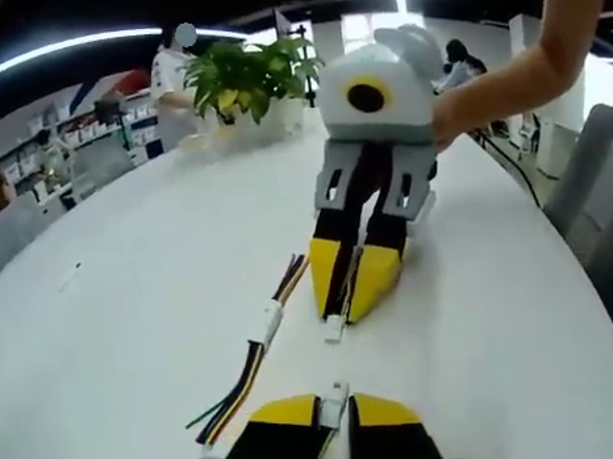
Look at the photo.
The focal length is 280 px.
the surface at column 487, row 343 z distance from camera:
0.125 meters.
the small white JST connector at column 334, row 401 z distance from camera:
0.107 meters.
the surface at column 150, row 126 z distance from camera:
4.306 meters.
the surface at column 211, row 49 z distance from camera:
0.639 meters.
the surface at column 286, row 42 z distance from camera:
0.598 meters.
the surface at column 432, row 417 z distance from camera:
0.097 meters.
